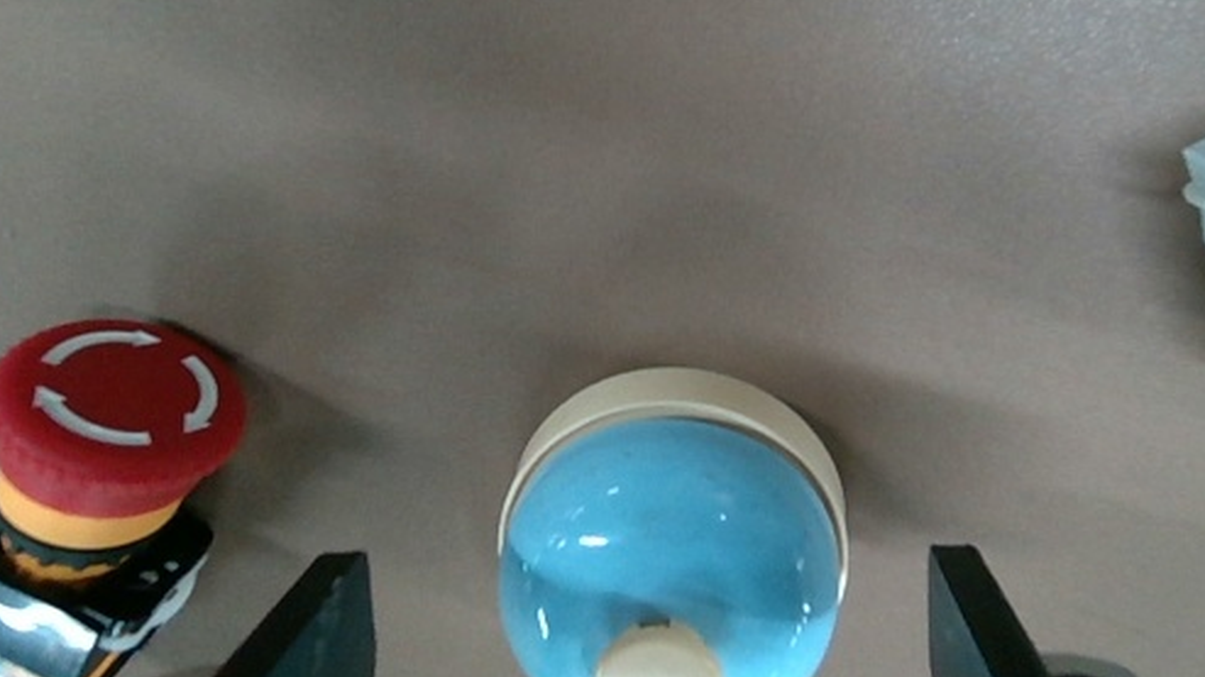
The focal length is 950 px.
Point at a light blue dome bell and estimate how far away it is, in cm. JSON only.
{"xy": [670, 524], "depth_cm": 14.5}
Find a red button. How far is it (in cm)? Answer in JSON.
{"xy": [111, 414], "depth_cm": 15.0}
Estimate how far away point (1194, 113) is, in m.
0.154
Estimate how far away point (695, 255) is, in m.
0.164
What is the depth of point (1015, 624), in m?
0.123
